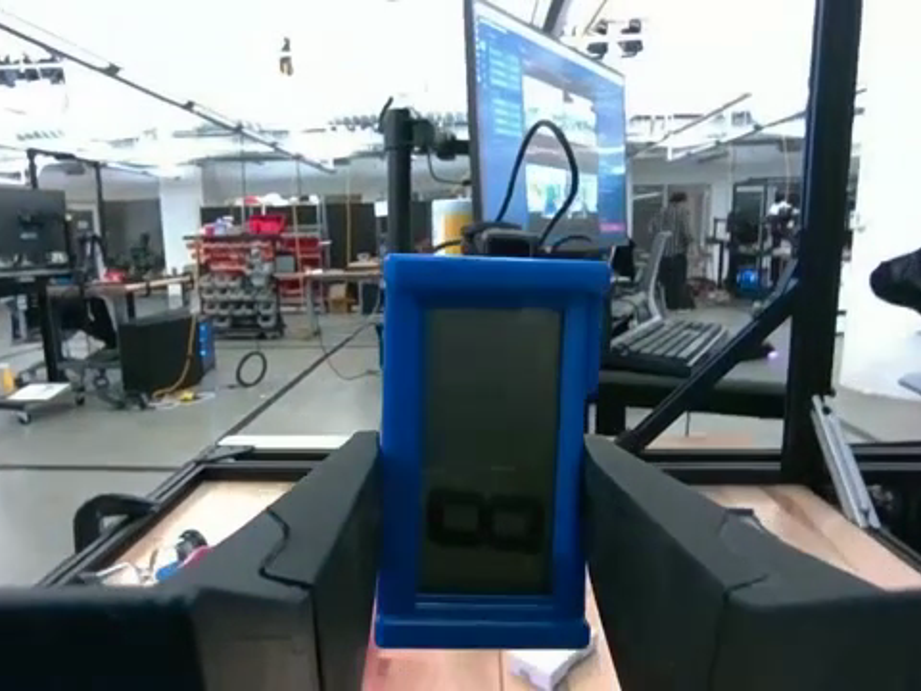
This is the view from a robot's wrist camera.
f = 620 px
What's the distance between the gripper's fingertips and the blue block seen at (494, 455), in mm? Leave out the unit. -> 12
